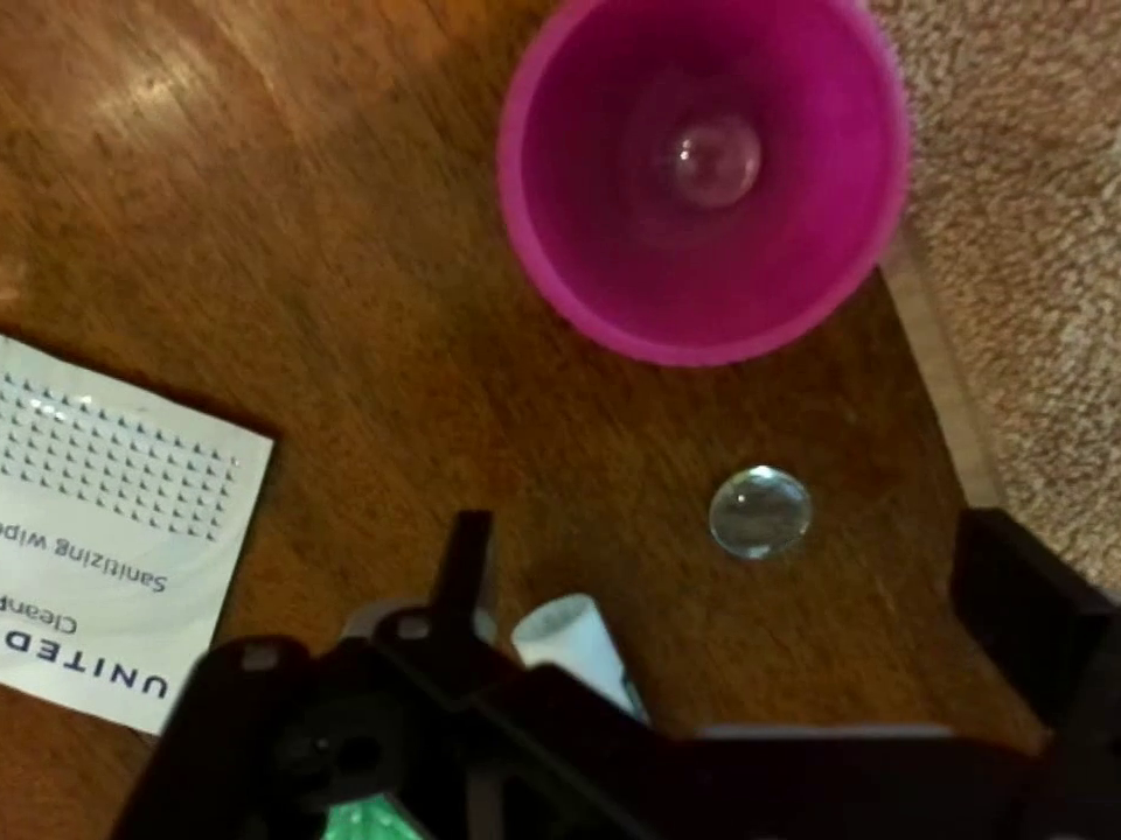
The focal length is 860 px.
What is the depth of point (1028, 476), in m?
0.175
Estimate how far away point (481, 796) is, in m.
0.096
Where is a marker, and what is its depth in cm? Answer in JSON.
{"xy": [582, 649], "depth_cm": 17.5}
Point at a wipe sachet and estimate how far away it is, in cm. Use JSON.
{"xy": [83, 526], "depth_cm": 17.9}
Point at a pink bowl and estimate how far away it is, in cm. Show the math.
Pixel: (675, 343)
Opposite edges: (499, 183), (907, 183)
Apparent size = 907 - 499 = 408 px
Real size ≈ 5.9 cm
Distance = focal length × real size / apparent size = 860 × 5.9 / 408 = 12.4 cm
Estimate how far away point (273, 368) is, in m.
0.169
